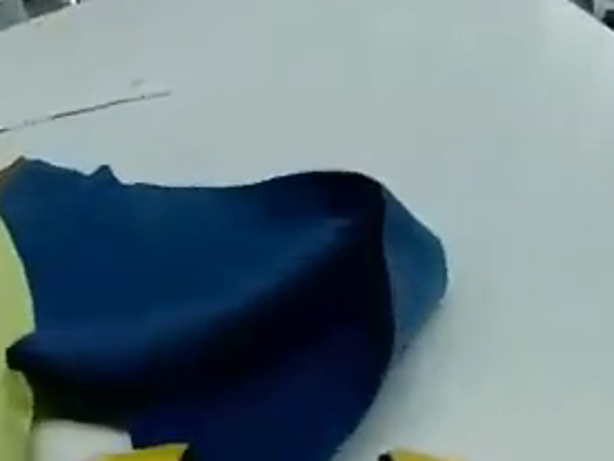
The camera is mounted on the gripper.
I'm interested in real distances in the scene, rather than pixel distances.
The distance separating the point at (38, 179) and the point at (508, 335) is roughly 11.6 inches.
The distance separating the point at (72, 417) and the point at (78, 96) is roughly 13.6 inches.
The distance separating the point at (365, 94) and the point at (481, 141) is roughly 3.7 inches.
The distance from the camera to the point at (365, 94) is 12.4 inches.
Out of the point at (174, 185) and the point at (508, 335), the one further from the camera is the point at (174, 185).
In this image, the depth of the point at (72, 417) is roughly 6.1 inches.
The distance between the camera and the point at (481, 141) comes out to 10.1 inches.
